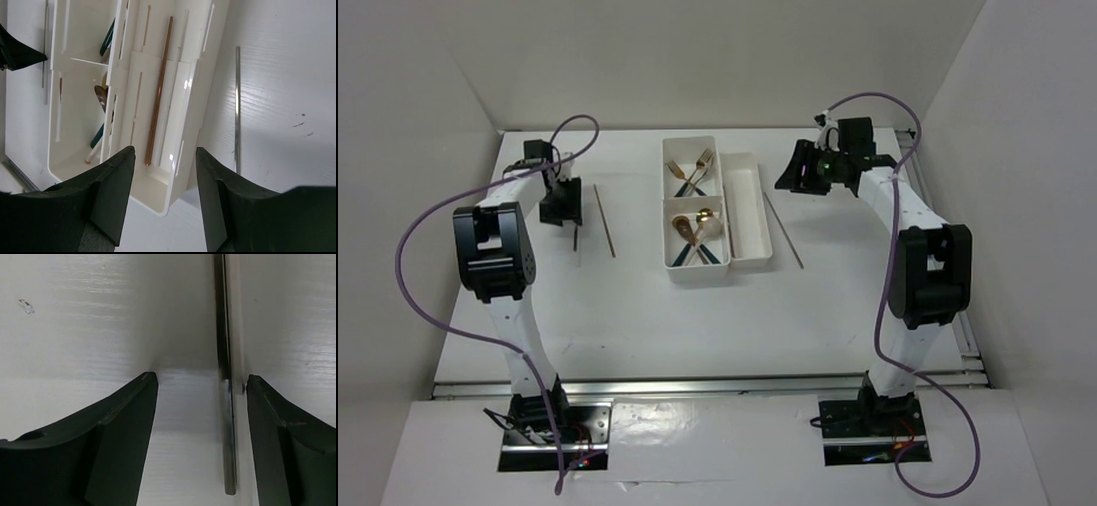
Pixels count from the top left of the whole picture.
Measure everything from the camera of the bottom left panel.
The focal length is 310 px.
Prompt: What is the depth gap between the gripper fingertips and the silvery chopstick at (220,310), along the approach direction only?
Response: The axial distance from the jaws to the silvery chopstick at (220,310) is 1.8 cm.

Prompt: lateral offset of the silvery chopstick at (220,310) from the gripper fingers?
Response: Lining my fingers up with the silvery chopstick at (220,310) takes a sideways move of 1.0 cm to the right.

